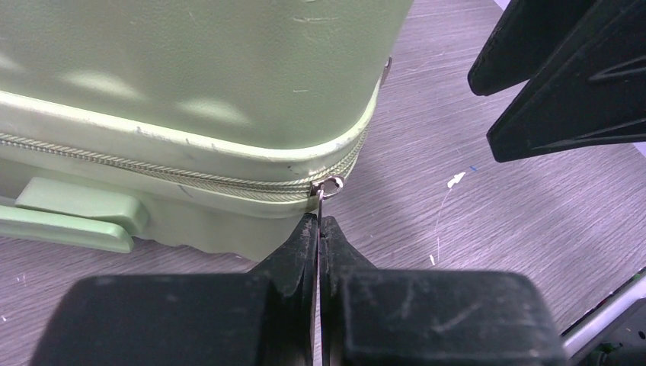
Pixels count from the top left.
From the lens, pixel column 142, row 130 is about 102 mm away.
Straight-line distance, pixel column 142, row 130 to pixel column 289, row 201: 53 mm.
Comparing pixel column 404, row 154 with pixel column 157, row 85, the nearer to the camera is pixel column 157, row 85.
